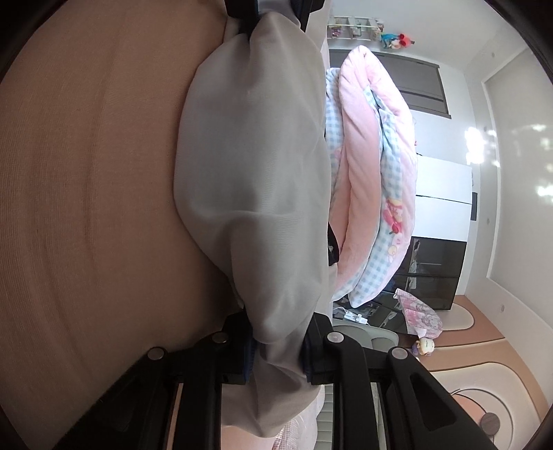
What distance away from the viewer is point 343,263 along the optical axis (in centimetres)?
62.0

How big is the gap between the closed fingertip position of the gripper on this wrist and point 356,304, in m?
0.676

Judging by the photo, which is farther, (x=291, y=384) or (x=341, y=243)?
(x=341, y=243)

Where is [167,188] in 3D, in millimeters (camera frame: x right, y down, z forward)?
(-38, -18, 66)

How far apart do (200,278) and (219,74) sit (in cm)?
8.8

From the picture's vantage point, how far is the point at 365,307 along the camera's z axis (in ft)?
6.753

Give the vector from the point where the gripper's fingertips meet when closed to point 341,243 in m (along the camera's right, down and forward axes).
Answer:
(0.199, -0.029, 0.500)

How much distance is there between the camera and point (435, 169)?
4.959 feet

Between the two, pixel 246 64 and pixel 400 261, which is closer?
pixel 246 64

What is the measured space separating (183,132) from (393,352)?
11.2 centimetres

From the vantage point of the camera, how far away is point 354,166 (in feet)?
1.916

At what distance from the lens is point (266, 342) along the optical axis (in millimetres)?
82

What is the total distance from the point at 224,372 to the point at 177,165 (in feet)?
0.249

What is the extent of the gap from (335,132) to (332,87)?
0.707 feet

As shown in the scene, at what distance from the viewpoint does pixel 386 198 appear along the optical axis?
0.636 meters

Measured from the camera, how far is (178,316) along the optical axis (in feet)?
0.257

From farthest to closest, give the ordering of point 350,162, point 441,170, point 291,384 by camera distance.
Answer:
point 441,170
point 350,162
point 291,384

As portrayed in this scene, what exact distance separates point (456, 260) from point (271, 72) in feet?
8.029

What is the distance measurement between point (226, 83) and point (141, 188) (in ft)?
0.166

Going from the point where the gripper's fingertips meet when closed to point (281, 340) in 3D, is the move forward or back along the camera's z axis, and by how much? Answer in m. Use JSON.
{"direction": "back", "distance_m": 0.045}

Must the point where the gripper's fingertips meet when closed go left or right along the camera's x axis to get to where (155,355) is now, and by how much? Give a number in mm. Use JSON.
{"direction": "left", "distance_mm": 47}

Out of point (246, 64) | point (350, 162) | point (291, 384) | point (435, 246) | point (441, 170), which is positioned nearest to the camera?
point (246, 64)

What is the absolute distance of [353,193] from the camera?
1.937 ft

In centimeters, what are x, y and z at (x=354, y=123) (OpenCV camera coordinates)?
(24.8, -37.2, 57.0)

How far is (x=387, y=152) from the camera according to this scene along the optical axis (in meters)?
0.603

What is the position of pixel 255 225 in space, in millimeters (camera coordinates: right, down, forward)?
(-7, -5, 73)

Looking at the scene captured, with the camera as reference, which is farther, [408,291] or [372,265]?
[408,291]
